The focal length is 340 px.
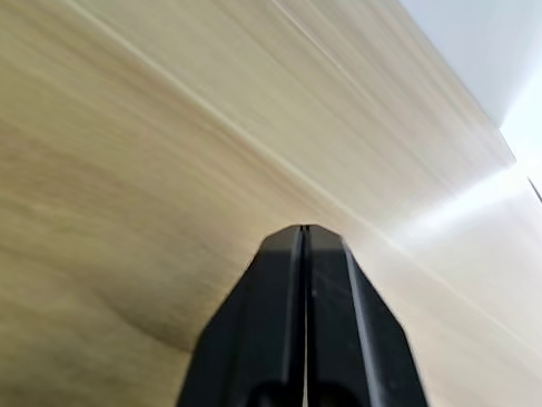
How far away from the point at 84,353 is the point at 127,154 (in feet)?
0.183

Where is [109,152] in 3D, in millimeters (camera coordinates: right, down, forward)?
(-47, -15, 100)

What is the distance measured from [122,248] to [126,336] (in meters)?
0.022

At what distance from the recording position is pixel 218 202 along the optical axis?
0.117 m

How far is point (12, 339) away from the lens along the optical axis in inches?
2.72

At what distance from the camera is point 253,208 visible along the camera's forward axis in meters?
0.127

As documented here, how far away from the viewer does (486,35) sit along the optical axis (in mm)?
584

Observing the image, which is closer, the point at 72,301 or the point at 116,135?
the point at 72,301

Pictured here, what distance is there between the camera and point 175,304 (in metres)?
0.093

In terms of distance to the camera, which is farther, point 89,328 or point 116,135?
point 116,135

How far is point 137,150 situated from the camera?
106 mm

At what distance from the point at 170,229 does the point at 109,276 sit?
22 millimetres

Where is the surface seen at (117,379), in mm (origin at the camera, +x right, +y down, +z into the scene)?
(-35, 41, 78)

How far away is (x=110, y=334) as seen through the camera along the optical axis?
81 mm

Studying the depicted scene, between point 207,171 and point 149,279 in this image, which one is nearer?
point 149,279

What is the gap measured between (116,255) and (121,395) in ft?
0.109

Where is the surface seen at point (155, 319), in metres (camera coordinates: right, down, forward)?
(-0.030, 0.030, 0.088)

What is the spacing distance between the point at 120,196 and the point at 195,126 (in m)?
0.043

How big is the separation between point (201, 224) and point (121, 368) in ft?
0.149

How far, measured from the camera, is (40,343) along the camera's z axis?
0.236 ft

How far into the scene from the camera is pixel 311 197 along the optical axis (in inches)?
6.06
